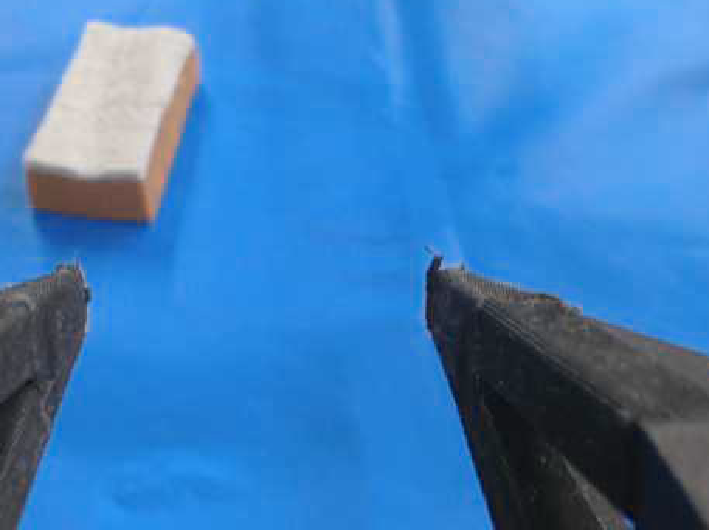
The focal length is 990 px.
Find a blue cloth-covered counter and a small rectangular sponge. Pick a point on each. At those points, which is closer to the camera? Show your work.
Blue cloth-covered counter: at (276, 397), depth ≈ 37.2 cm
Small rectangular sponge: at (114, 117), depth ≈ 44.9 cm
Compare the depths: 37.2 < 44.9
Closer: blue cloth-covered counter
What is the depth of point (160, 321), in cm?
40.0
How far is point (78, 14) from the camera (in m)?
0.556
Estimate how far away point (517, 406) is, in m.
0.122
